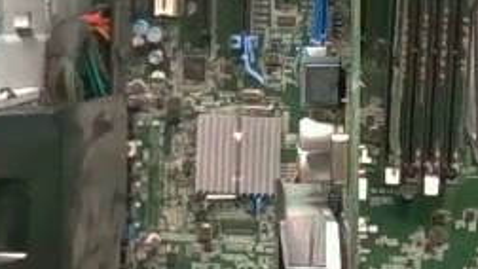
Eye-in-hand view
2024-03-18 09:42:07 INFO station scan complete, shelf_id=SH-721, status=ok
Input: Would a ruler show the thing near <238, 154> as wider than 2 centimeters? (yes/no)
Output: yes
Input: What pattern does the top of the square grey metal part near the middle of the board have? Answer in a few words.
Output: Thin parallel ridges
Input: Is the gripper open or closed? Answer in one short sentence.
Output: I can't tell, because no gripper is clearly visible in the photo.
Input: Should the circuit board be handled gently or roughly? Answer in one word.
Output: Gently
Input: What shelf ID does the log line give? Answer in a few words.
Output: SH-721
